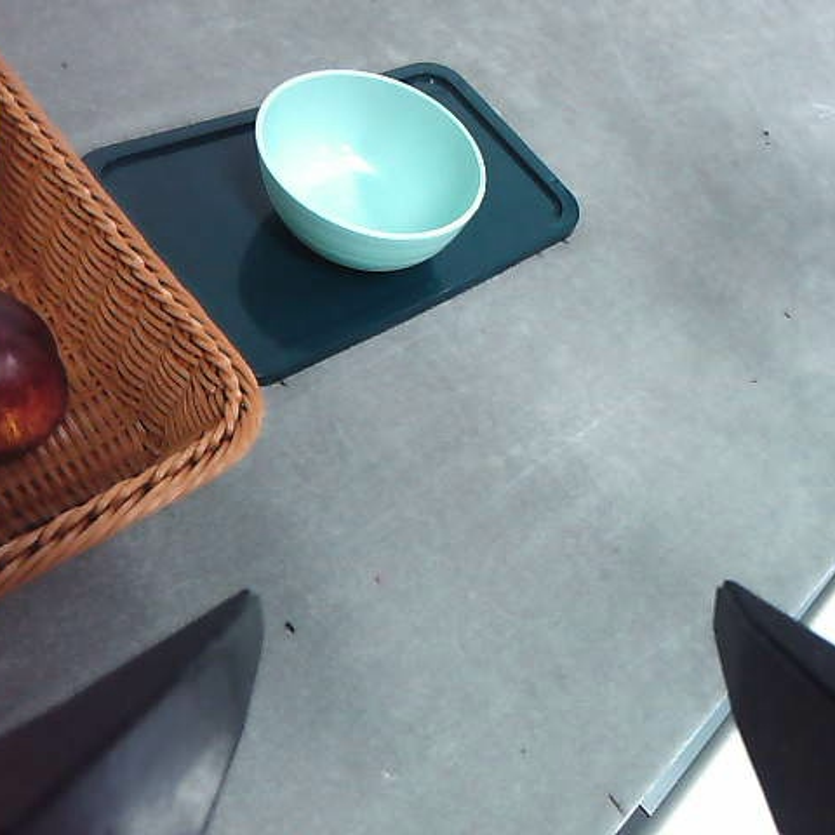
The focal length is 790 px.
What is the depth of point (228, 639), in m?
0.108
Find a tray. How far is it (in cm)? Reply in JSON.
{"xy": [187, 183], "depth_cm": 43.7}
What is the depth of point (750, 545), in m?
0.435
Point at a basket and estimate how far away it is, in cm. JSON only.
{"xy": [162, 416], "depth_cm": 34.2}
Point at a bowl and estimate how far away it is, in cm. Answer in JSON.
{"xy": [371, 169], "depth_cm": 47.4}
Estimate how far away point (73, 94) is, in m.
0.445
